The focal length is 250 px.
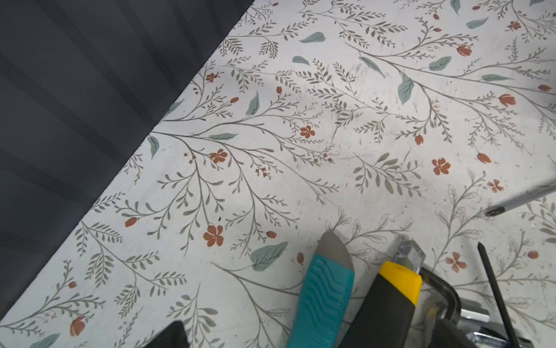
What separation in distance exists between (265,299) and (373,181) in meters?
0.130

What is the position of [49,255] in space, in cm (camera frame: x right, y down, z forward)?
(-24.1, 8.3, 29.5)

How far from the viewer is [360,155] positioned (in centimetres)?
23.0

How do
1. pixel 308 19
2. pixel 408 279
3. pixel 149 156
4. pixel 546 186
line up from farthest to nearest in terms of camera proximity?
pixel 308 19 > pixel 149 156 > pixel 546 186 > pixel 408 279

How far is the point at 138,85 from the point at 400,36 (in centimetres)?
31.5

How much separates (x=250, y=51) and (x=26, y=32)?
0.632 feet

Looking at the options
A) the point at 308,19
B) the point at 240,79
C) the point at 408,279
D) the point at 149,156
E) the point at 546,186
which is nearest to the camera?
the point at 408,279

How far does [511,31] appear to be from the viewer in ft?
0.883

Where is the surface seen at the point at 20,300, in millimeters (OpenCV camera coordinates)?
(-207, 98, 225)

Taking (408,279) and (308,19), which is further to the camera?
(308,19)

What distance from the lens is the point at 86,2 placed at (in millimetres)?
260

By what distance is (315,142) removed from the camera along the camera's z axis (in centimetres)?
24.6

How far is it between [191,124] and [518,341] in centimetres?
32.0

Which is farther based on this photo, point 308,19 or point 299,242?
point 308,19

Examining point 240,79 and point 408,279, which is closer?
point 408,279

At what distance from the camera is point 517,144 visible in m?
0.205

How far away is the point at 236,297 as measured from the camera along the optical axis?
193mm

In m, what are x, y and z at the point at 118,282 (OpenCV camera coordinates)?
(-0.128, 0.084, 0.216)

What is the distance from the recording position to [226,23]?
0.415 meters

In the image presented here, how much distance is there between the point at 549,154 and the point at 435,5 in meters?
0.219

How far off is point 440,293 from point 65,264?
11.90 inches

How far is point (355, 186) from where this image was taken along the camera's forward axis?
0.216m

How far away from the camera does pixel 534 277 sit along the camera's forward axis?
0.156 metres
